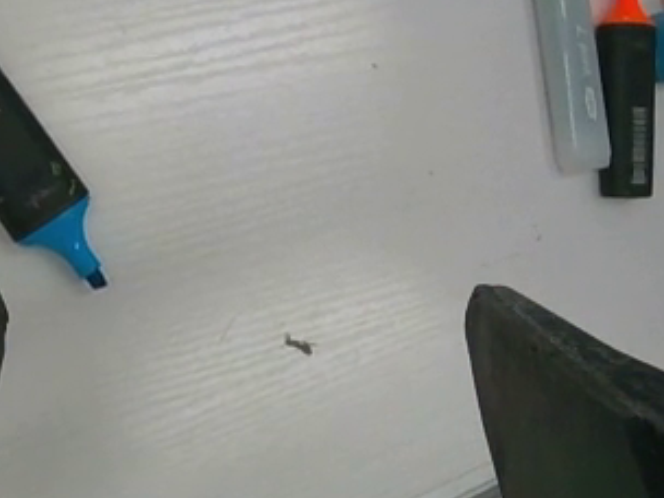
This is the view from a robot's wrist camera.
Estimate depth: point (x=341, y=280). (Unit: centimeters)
approx. 31.4 cm
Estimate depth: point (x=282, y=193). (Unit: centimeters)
approx. 30.3 cm
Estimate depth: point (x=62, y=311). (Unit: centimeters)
approx. 26.8 cm
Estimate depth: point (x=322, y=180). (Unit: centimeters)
approx. 31.1 cm
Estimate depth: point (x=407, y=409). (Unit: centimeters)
approx. 32.8 cm
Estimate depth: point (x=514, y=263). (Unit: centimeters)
approx. 35.1 cm
